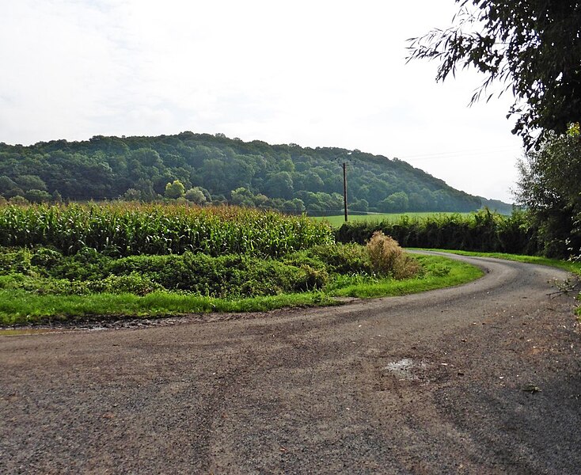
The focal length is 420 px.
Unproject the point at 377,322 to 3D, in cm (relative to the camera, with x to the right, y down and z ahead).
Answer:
(160, 155, 770)

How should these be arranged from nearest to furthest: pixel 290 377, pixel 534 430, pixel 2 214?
1. pixel 534 430
2. pixel 290 377
3. pixel 2 214

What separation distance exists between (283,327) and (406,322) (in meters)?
2.29

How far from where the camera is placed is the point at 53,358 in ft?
17.0

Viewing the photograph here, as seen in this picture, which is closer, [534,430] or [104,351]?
[534,430]

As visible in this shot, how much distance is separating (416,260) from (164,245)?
11.5 metres

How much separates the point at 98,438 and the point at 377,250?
12880 mm

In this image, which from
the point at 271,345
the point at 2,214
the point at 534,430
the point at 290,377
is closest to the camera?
the point at 534,430

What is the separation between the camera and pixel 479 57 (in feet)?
16.2

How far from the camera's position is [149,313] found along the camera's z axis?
808 centimetres

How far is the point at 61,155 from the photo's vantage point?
119 ft

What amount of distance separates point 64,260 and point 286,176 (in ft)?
182

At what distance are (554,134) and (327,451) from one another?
198 inches

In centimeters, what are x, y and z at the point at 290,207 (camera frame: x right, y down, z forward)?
(5, -355, 5044)

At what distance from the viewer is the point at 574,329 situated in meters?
7.12

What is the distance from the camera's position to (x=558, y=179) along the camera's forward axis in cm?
620

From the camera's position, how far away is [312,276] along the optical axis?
12.5 metres

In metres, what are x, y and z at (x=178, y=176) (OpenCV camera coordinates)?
(-12.83, -7.02, 48.28)

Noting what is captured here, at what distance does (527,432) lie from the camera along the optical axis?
140 inches

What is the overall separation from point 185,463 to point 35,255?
36.6 ft

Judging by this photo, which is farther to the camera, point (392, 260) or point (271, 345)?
point (392, 260)

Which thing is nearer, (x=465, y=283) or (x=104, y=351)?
(x=104, y=351)

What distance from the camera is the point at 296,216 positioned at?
20.5 m
